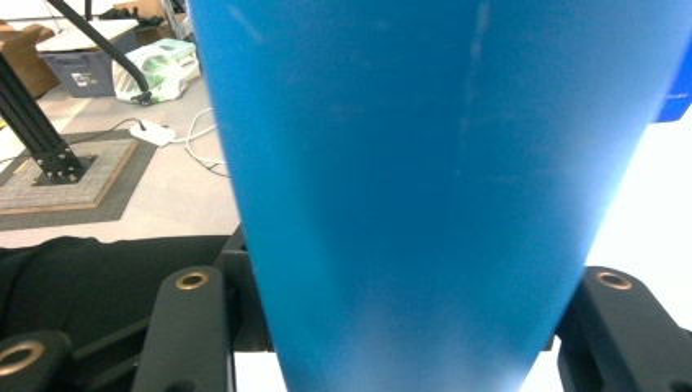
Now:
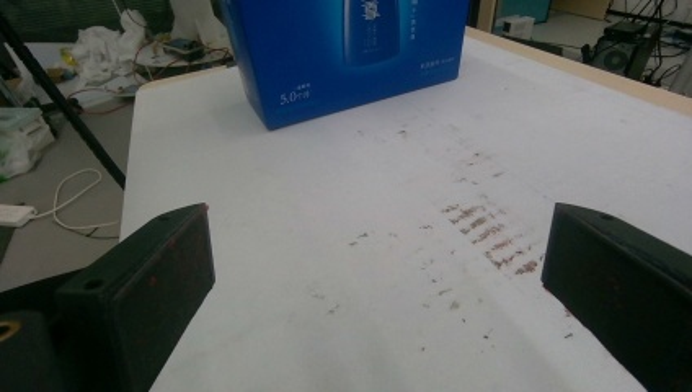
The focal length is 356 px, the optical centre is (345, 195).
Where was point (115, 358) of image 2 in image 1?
on the gripper
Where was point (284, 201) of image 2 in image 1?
hidden
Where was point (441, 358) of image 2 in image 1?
out of view
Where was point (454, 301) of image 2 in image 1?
out of view
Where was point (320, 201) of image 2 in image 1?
hidden
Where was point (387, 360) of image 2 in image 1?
out of view
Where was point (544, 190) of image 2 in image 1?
out of view
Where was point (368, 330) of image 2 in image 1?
out of view
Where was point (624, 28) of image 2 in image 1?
out of view
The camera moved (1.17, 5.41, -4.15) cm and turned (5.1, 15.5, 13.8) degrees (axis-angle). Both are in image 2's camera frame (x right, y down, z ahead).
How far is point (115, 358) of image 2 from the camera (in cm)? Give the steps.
In image 1: it moves with the camera, so can't triangulate
Depth by eye ≈ 5.8 cm
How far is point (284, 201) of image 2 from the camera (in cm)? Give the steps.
In image 1: hidden, so can't triangulate
Depth by eye ≈ 29.5 cm
